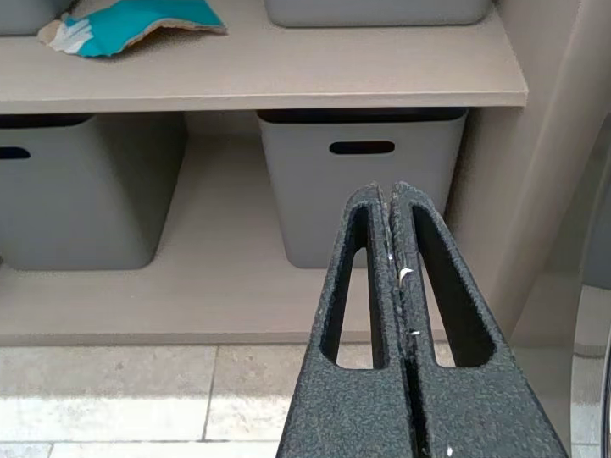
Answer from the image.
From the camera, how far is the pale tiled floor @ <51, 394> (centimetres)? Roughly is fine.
Around 81 centimetres
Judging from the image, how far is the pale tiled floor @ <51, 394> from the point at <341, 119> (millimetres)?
Around 574 millimetres
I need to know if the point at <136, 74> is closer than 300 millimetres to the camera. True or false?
False
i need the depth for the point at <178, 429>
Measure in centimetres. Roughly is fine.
Around 76 centimetres
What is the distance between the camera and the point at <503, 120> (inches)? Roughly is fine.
Around 22 inches
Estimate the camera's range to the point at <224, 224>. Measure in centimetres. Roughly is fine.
Around 94 centimetres
